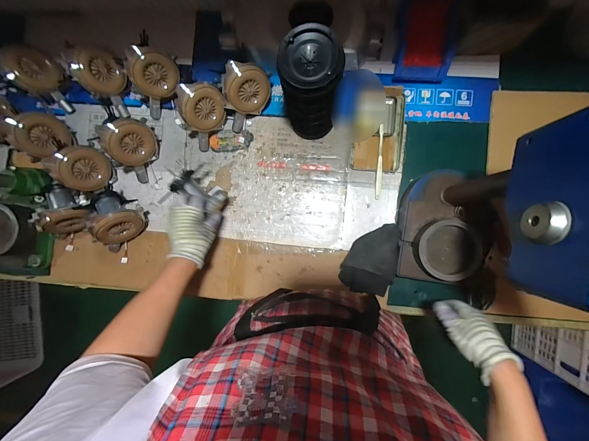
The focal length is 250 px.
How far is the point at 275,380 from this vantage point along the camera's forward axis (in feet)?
0.633

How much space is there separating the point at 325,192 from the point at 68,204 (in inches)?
23.68

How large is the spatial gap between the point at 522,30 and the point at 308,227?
61.9cm

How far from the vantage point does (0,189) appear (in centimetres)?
64.6

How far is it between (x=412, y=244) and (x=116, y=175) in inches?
29.67

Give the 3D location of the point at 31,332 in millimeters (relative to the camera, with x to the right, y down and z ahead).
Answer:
(-1490, 634, 1423)

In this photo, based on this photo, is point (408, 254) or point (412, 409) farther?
point (408, 254)

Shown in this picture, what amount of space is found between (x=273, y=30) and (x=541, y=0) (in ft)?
1.792

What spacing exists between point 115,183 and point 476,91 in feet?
3.061

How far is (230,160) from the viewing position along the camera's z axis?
642 millimetres

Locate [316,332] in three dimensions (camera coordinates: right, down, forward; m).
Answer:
(0.023, 0.113, 0.253)

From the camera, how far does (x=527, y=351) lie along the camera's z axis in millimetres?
1128

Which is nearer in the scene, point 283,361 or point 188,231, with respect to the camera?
point 283,361

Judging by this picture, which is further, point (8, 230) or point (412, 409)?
point (8, 230)

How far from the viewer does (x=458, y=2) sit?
537 mm

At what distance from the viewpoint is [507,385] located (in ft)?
1.100

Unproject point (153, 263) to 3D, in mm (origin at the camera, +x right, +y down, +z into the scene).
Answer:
(-365, 111, 649)

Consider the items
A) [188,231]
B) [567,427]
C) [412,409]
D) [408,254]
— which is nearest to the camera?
[412,409]

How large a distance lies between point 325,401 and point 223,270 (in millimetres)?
495

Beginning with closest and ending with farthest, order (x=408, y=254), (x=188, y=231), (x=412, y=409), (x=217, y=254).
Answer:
(x=412, y=409) < (x=188, y=231) < (x=408, y=254) < (x=217, y=254)

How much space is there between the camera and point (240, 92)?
55.1 cm

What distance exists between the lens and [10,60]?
1.848 ft

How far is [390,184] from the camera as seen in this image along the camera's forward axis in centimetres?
60.8
